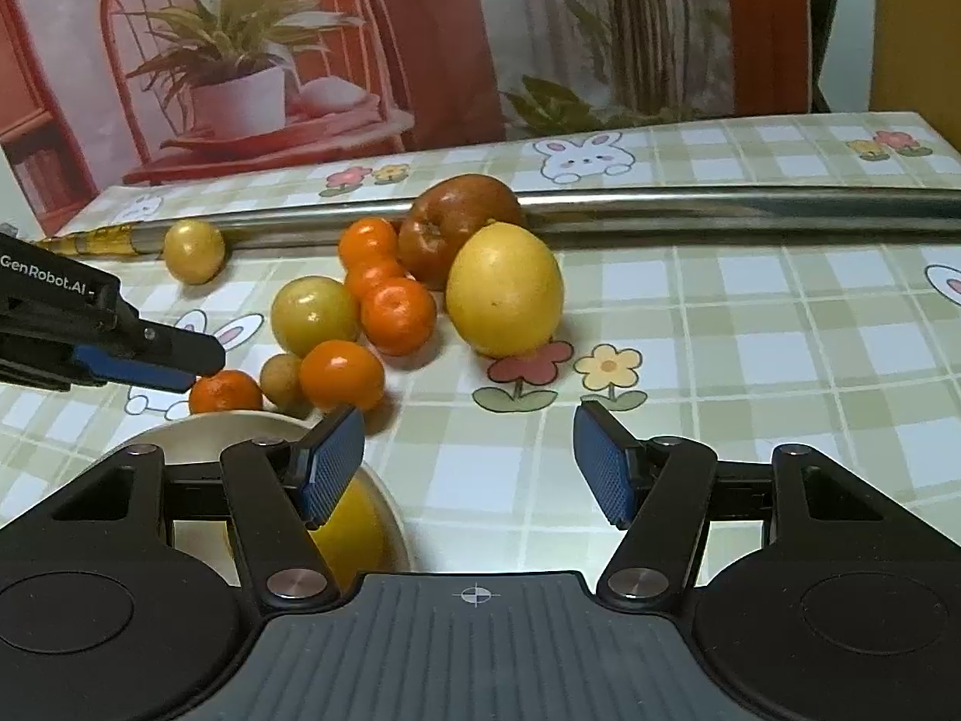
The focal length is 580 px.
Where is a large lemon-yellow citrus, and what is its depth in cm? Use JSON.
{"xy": [503, 287], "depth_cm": 25.2}
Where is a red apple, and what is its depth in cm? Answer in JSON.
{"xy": [453, 228], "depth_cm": 29.4}
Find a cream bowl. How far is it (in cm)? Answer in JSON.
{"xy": [200, 429], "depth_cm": 24.5}
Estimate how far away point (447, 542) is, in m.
0.207
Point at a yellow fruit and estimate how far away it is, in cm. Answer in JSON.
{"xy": [360, 533], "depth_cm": 17.3}
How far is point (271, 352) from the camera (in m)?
0.320
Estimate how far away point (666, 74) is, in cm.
62.8
